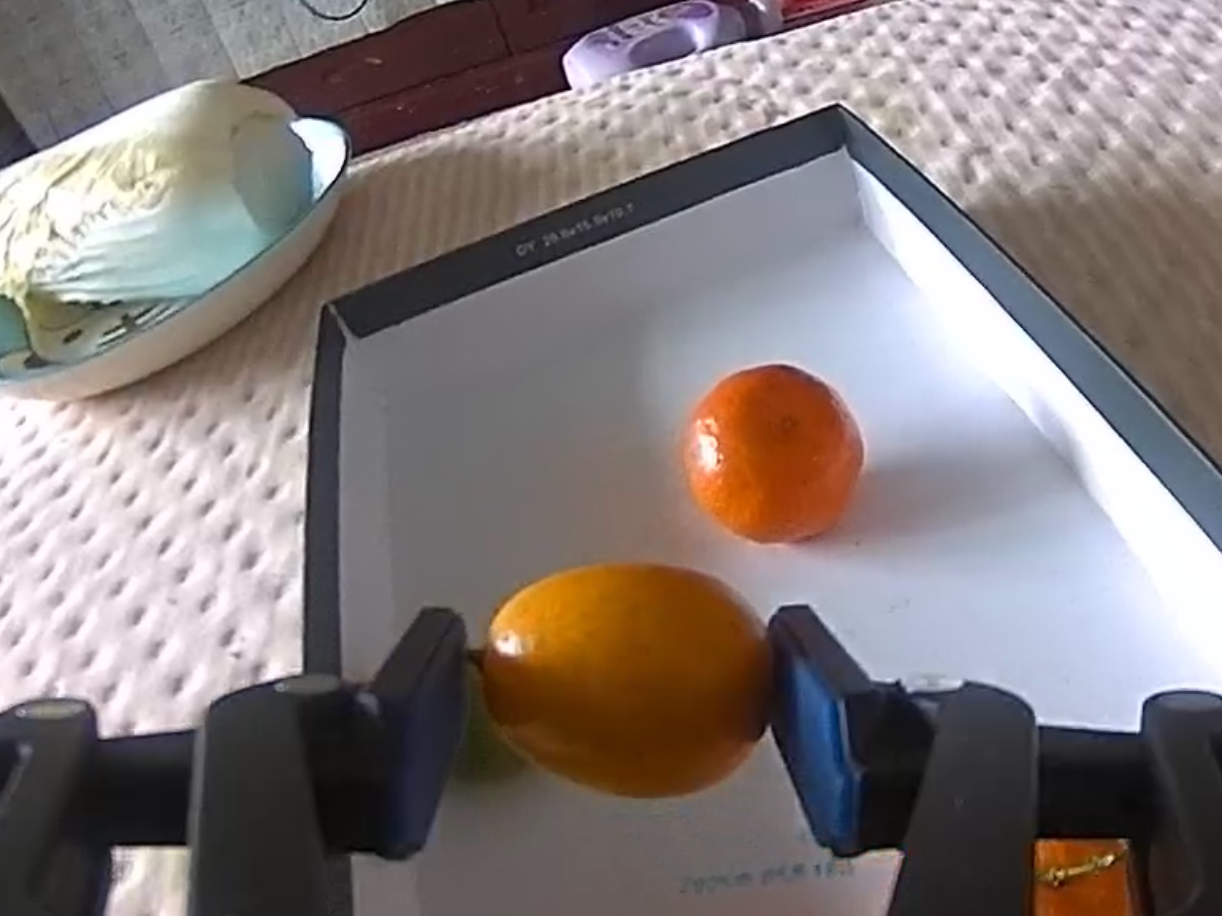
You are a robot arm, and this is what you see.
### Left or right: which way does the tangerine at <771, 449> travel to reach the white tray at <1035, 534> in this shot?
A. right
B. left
A. right

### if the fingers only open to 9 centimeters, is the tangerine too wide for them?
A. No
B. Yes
A. No

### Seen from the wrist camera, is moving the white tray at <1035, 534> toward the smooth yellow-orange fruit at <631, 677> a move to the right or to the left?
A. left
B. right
A. left

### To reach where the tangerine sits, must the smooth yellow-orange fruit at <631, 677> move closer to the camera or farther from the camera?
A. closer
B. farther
B. farther

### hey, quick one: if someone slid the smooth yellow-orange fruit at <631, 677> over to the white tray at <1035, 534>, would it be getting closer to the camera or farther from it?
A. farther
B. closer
A. farther

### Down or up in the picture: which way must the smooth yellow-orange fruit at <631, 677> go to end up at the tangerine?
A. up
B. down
A. up

